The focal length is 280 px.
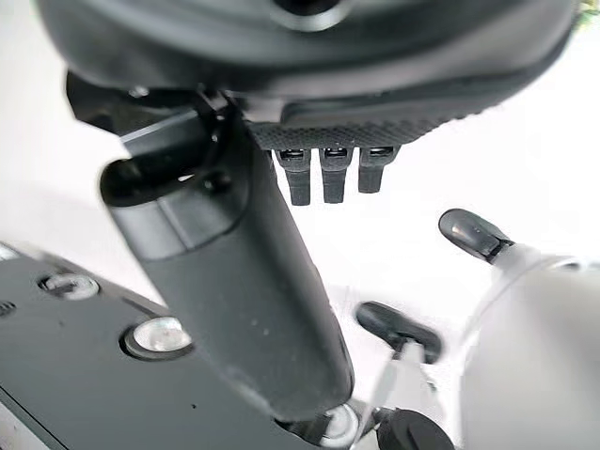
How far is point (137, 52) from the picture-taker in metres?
0.045

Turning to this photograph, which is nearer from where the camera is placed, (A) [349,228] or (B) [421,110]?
(B) [421,110]

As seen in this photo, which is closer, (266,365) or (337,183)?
(266,365)

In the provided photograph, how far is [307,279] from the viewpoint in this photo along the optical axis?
0.252ft

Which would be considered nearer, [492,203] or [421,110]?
[421,110]

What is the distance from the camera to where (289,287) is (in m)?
0.071

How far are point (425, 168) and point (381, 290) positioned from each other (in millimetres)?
268

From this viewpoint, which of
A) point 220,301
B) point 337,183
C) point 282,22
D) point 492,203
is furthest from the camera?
point 492,203

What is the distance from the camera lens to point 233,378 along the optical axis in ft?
0.246

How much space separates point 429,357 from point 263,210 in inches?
25.15

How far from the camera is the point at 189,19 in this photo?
0.138 ft

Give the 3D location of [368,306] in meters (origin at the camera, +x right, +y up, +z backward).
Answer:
(0.150, -0.180, -0.620)

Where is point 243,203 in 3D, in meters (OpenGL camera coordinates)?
(-0.012, 0.004, -0.058)

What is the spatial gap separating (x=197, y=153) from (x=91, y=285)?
1095 mm

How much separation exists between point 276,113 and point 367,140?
0.103 feet

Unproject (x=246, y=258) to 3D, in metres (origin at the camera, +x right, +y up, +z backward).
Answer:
(-0.012, -0.007, -0.062)

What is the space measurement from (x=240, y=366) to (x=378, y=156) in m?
0.097

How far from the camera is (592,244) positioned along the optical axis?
47.6 centimetres

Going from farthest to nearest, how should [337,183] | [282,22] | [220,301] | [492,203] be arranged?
[492,203]
[337,183]
[220,301]
[282,22]

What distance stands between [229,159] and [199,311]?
0.035 meters

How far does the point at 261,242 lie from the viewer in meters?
0.063

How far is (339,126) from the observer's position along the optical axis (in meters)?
0.071

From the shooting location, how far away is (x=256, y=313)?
0.068 meters
